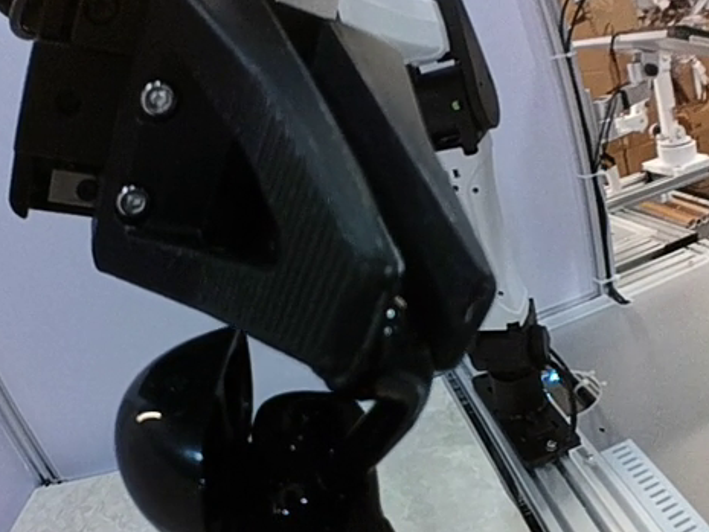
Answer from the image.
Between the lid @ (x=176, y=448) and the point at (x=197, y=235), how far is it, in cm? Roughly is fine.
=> 4
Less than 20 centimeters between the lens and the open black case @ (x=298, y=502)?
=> Yep
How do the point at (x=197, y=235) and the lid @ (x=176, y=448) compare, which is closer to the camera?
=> lid @ (x=176, y=448)
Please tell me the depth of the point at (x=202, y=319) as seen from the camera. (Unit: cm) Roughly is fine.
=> 73
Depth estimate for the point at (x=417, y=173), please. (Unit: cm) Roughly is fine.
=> 8
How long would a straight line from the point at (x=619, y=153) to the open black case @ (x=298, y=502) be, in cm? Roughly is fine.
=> 150
